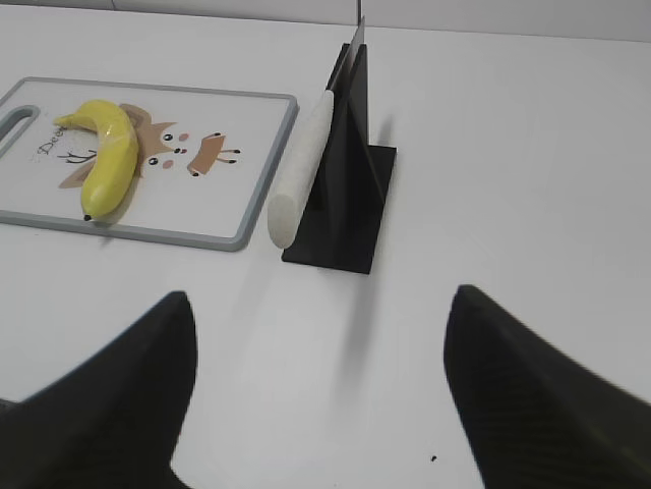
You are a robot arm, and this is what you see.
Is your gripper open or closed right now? It is open.
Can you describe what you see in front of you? I see a white tabletop with a white, grey-edged board on the left that has a cartoon animal printed on it, and a yellow banana lying on top. To the right of the board is a black stand with a pale, rounded long object against its left side. Two dark gripper fingers, out of focus, come into view at the bottom.
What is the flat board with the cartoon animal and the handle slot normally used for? Cutting food on
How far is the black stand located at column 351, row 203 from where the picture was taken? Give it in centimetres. 44.2 centimetres
